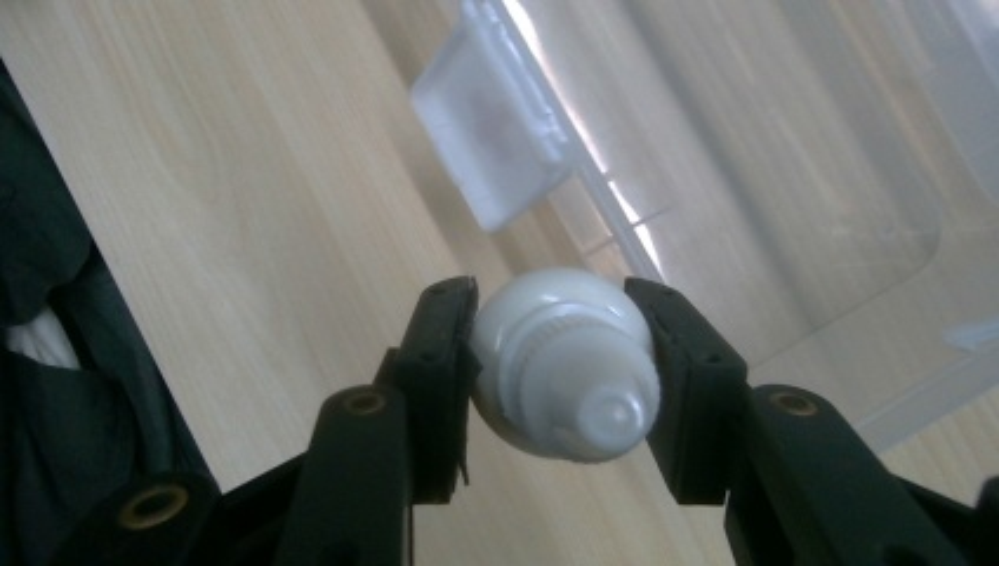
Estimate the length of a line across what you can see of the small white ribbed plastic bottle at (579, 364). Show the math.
Real size ≈ 2.7 cm
Opposite edges: (480, 369), (654, 361)
Size in pixels = √((654 - 480)² + (369 - 361)²) = 174 px
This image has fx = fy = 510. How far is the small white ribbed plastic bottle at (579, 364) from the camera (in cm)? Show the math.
Depth = focal length · real size / size in pixels = 510 · 2.7 / 174 = 7.9 cm
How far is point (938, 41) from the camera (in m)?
0.272
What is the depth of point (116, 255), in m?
0.258
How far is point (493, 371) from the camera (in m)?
0.082
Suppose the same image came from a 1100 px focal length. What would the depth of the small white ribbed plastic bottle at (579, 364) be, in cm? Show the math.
Depth = focal length · real size / size in pixels = 1100 · 2.7 / 174 = 17.1 cm
